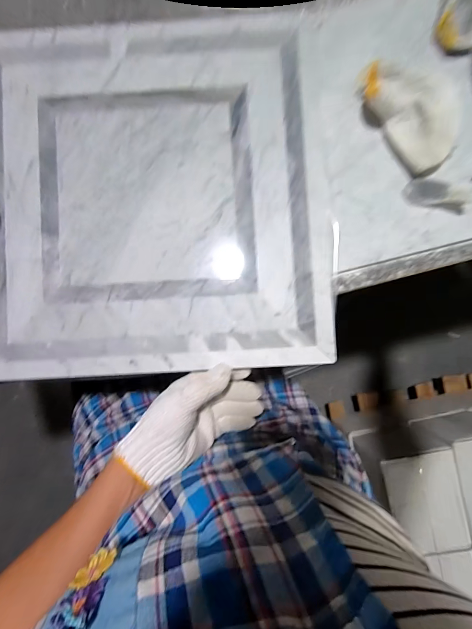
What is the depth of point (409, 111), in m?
0.314
